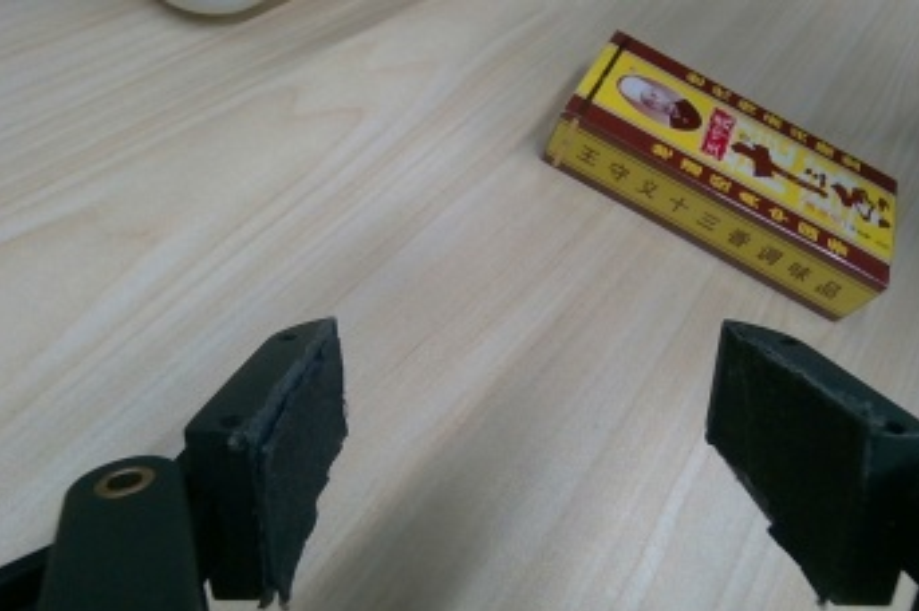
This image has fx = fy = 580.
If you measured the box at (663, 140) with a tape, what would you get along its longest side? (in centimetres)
11.6 cm, roughly.
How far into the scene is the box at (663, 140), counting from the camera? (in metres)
Somewhere near 0.193 m.
